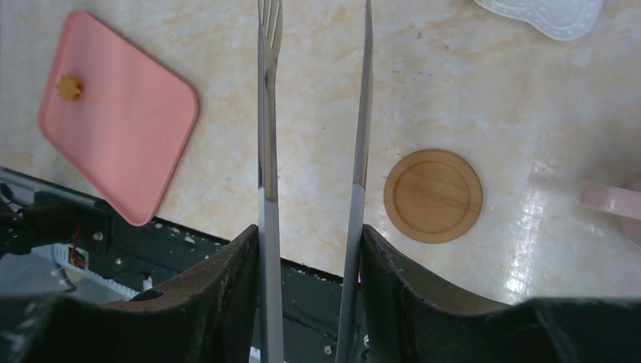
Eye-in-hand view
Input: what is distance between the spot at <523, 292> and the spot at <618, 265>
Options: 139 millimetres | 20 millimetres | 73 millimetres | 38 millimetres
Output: 73 millimetres
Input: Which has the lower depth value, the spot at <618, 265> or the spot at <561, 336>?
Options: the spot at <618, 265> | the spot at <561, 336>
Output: the spot at <561, 336>
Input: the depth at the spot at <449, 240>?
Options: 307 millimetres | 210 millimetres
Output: 307 millimetres
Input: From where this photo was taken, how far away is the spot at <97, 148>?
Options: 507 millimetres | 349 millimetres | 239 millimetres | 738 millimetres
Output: 507 millimetres
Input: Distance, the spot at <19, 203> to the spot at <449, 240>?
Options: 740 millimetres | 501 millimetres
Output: 740 millimetres
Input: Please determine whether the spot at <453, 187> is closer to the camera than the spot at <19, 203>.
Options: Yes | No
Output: Yes
